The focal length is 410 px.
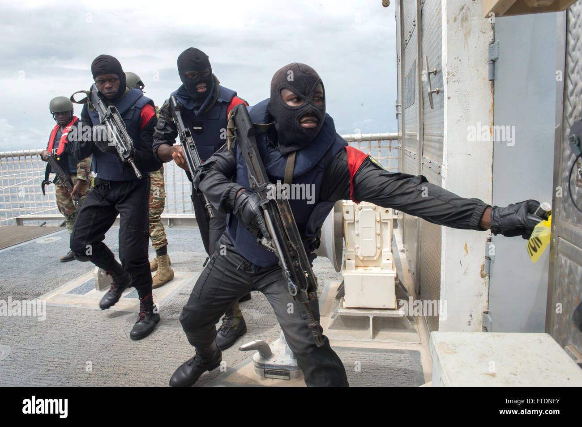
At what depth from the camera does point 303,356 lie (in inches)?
80.1

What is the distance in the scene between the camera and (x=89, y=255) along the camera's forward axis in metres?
3.46

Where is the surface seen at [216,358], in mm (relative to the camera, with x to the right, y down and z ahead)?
(-475, 919, 2627)

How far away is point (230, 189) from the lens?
213 centimetres

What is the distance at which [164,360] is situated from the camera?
9.86 feet

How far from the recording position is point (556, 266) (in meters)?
1.91

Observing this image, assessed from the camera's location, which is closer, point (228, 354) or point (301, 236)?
point (301, 236)

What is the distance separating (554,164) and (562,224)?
267 millimetres

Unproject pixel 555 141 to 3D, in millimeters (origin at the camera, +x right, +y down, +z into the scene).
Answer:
(1164, -319, 1822)

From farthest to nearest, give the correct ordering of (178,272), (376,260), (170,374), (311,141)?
1. (178,272)
2. (376,260)
3. (170,374)
4. (311,141)

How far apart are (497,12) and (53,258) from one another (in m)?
5.74

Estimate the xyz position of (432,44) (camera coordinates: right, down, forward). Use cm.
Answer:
(97, -117, 285)

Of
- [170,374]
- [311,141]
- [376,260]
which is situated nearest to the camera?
[311,141]

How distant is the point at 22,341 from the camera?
332 centimetres

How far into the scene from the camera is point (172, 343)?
3.25 meters

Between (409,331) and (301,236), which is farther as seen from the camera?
(409,331)

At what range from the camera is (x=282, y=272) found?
223 cm

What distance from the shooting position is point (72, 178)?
5371 mm

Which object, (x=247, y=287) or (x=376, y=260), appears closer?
(x=247, y=287)

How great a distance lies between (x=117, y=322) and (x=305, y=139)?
8.55 ft

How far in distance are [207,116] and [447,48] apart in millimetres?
1776

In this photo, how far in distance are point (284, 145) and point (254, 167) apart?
0.71ft

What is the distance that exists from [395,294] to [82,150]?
289 centimetres
